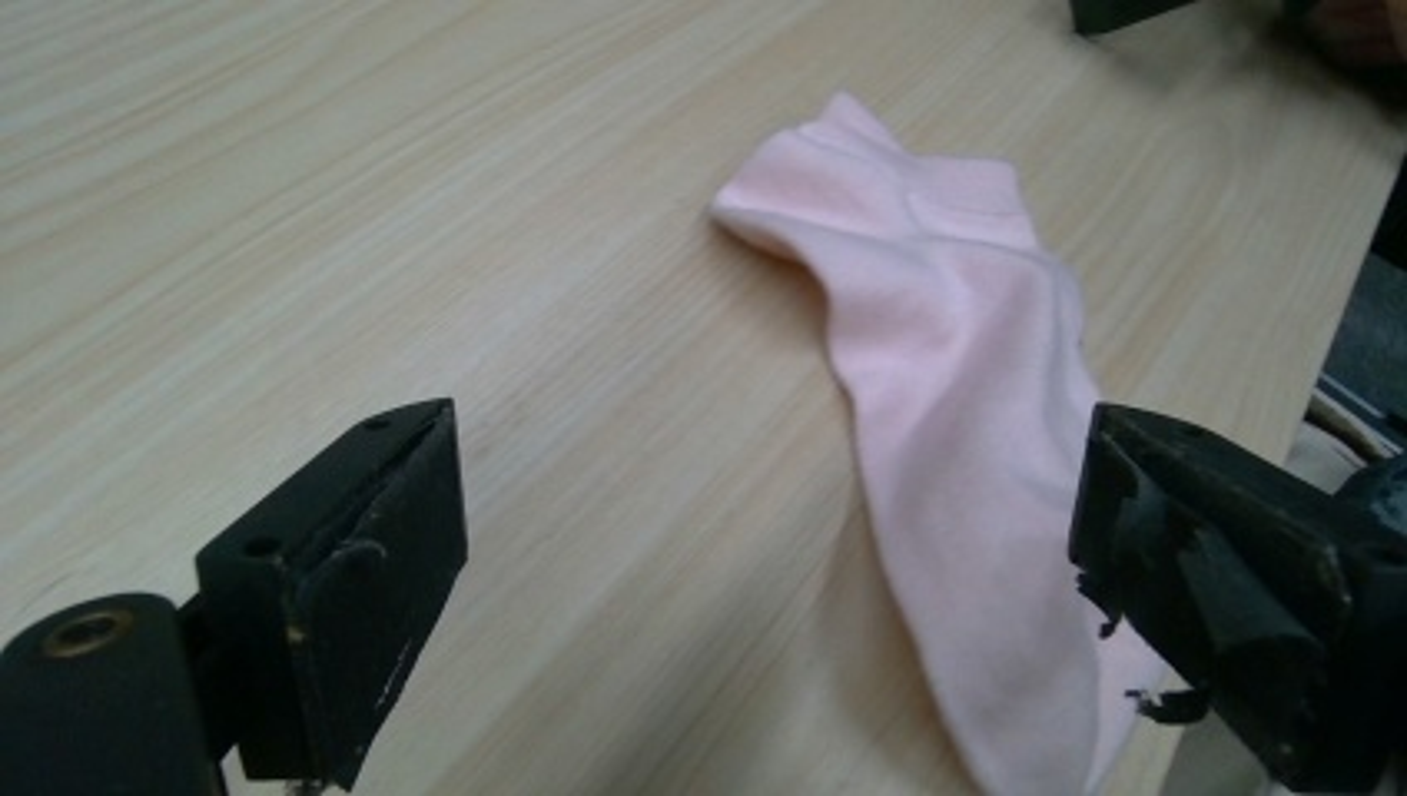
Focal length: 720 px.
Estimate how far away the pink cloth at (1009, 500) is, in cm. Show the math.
True size ≈ 17.5 cm
Edges: (830, 105), (1120, 745)
Apparent size = √((1120 − 830)² + (745 − 105)²) = 703 px
Distance from the camera = focal length × true size ÷ apparent size = 720 × 17.5 ÷ 703 = 17.9 cm
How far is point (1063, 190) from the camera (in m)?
0.220
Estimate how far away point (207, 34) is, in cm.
18.9
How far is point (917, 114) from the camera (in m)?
0.225
